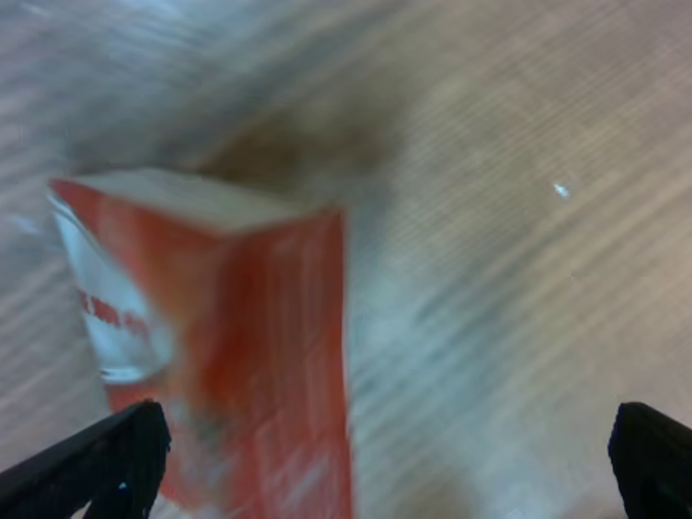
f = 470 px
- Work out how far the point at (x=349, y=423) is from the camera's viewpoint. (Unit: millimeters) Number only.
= 179
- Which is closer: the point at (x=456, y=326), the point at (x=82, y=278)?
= point at (x=82, y=278)
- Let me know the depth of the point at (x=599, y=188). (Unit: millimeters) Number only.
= 172
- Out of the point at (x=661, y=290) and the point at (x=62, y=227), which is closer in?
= point at (x=62, y=227)
